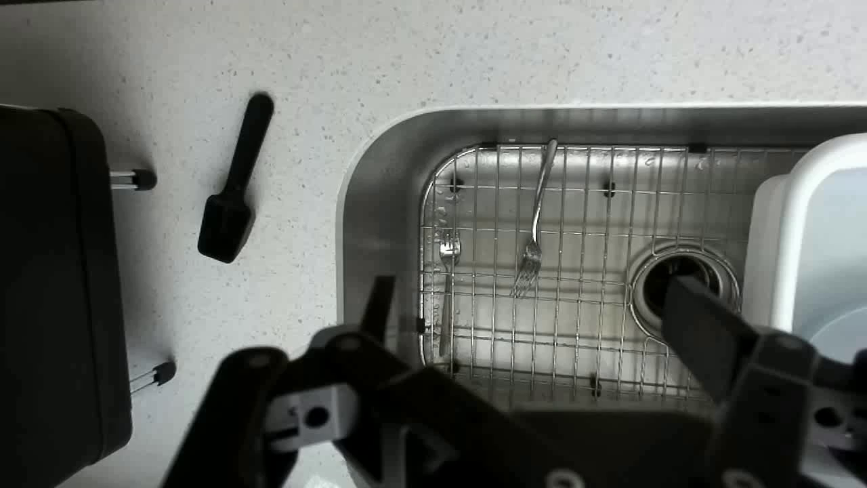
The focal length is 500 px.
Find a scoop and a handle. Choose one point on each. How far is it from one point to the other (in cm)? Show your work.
Scoop: at (227, 219), depth ~ 43.6 cm
Handle: at (260, 106), depth ~ 43.1 cm
Offset across the image ~ 10.3 cm
Depth offset = 43.6 - 43.1 = 0.5 cm
Straight-line distance = sqrt(offset across the image**2 + depth offset**2) = sqrt(10.3**2 + 0.5**2) = 10.3 cm
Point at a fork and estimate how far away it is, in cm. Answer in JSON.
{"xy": [531, 259], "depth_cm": 61.5}
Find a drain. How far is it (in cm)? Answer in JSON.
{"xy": [681, 259], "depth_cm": 60.7}
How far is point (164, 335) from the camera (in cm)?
50.0
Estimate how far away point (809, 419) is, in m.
0.087
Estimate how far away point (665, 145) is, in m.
0.572
